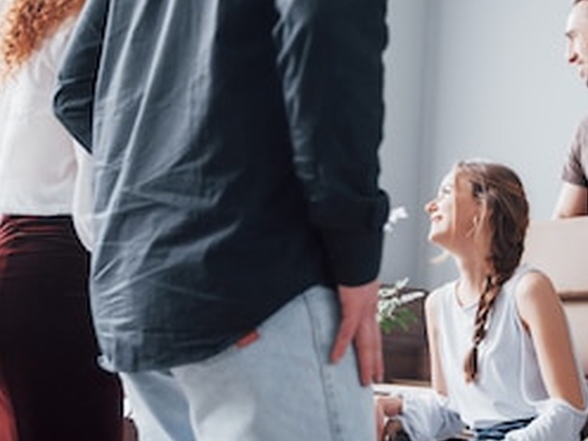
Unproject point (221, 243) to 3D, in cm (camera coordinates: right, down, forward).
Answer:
(-6, 2, 94)

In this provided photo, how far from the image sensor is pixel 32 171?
144cm

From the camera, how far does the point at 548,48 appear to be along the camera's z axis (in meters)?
5.18

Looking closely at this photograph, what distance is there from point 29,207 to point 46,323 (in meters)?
0.16

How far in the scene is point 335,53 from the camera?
94 centimetres

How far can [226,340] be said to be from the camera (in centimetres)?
93

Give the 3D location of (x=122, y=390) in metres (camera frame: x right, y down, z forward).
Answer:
(-0.21, 0.21, 1.41)

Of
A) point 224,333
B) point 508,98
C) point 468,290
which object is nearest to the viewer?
point 224,333

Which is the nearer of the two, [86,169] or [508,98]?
[86,169]

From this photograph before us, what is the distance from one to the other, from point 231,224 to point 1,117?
70cm

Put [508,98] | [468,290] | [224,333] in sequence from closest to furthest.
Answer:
[224,333], [468,290], [508,98]

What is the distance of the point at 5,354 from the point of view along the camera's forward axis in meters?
1.37

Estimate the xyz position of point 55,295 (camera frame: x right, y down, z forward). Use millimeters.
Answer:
(-293, 91, 1382)

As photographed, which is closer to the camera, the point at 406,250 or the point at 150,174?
the point at 150,174

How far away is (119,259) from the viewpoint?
103cm

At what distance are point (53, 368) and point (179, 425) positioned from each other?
0.27m

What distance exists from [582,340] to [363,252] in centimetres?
118

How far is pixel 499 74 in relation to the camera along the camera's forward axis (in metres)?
5.39

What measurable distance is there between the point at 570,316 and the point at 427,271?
11.3ft

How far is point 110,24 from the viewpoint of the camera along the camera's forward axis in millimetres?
1167

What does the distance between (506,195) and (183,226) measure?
1107 mm

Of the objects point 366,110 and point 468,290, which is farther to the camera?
point 468,290

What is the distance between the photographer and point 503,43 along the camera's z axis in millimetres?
5402
